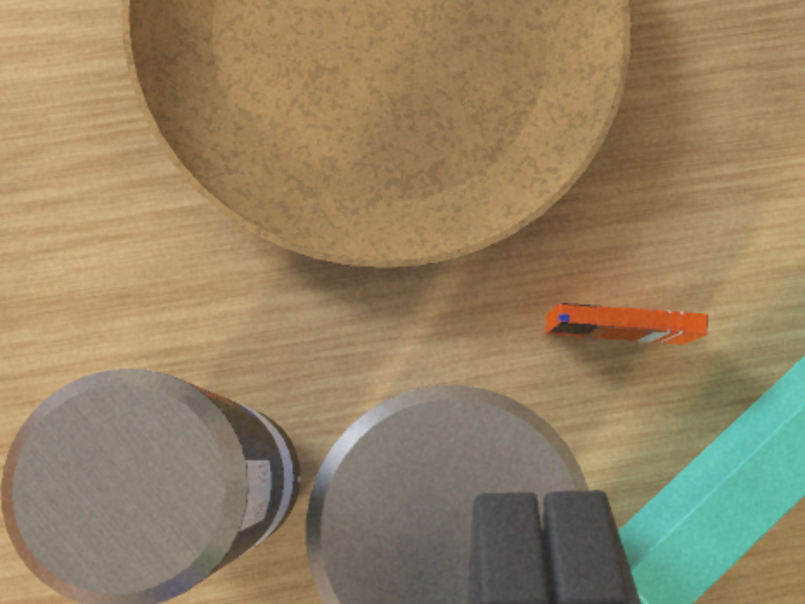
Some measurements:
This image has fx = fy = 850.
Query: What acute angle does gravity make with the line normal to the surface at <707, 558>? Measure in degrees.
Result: Approximately 0 degrees
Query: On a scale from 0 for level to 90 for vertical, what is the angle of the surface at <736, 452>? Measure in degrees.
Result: Approximately 90 degrees
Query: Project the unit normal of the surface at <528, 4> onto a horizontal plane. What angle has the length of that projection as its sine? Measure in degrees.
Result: Approximately 0 degrees
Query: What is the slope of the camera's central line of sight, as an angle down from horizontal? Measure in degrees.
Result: Approximately 79 degrees
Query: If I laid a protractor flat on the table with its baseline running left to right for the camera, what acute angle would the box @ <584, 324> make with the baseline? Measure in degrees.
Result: Approximately 4 degrees
